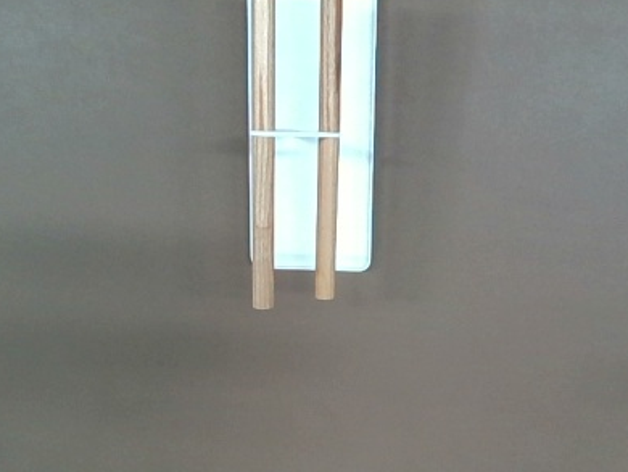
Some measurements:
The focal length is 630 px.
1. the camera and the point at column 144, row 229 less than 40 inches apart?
Yep.
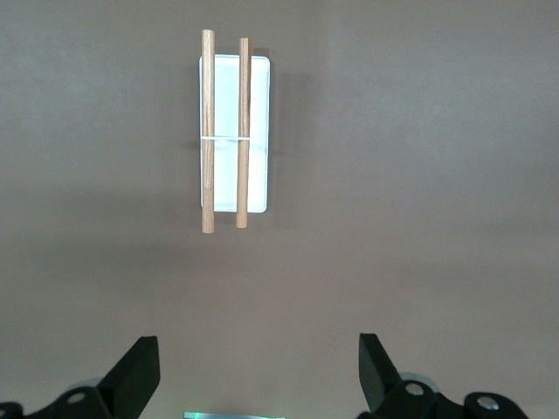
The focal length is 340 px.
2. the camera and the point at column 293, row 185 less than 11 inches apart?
Nope.
